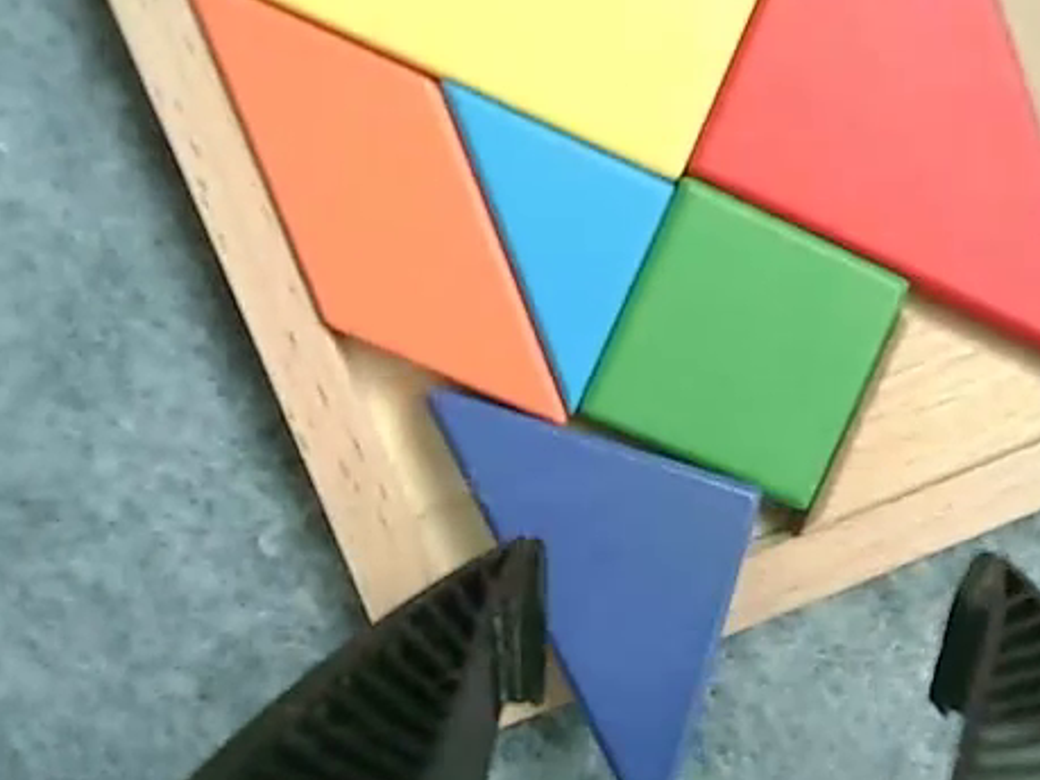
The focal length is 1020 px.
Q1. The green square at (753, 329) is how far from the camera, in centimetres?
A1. Depth: 14.0 cm.

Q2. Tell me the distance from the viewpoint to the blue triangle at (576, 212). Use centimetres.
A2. Around 13.6 cm.

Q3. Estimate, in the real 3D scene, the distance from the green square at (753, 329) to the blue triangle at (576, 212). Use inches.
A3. Around 1.1 in.

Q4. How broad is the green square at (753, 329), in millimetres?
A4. It's about 35 mm across.

